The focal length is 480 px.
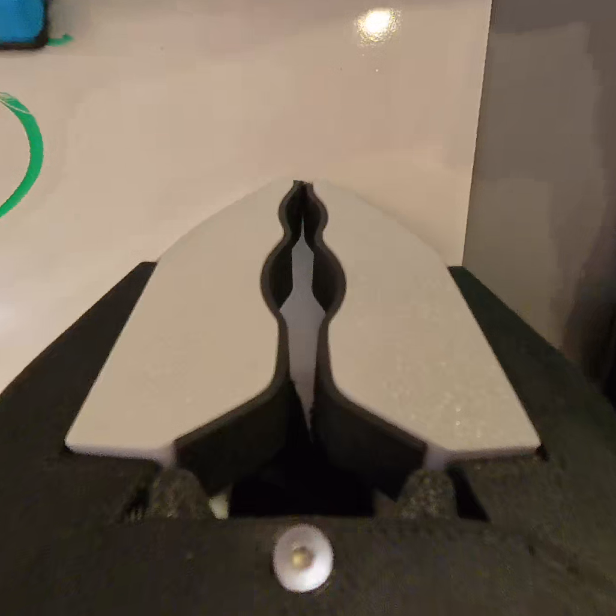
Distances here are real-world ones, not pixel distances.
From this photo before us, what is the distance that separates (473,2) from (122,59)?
120mm

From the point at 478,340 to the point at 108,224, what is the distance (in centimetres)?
10.4

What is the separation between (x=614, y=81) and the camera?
0.530ft

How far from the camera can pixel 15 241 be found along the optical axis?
13.1 cm

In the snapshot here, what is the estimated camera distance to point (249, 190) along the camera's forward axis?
0.141 m

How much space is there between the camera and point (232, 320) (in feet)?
0.275

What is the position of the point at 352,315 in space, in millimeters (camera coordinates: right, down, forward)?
(8, 0, 85)

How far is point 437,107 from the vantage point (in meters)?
0.151

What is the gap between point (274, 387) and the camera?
0.074 meters

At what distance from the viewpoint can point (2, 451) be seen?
0.066 metres

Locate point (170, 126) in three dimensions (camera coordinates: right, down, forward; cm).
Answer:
(-4.2, -5.5, 13.8)

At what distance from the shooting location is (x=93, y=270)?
0.439 feet

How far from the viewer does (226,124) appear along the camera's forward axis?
0.140 m

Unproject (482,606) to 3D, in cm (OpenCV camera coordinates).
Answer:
(1.6, 2.7, 5.2)
